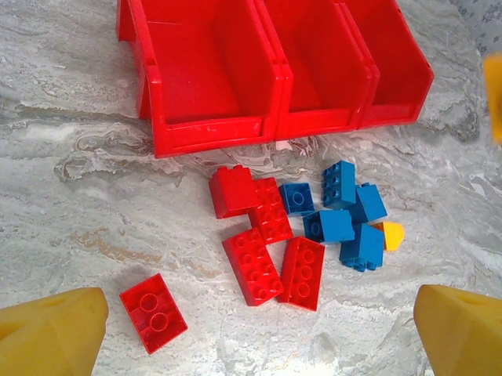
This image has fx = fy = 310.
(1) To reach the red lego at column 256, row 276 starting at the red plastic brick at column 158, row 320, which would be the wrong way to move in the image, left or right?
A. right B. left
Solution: B
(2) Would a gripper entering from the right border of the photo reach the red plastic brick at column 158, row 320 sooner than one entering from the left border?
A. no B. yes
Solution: A
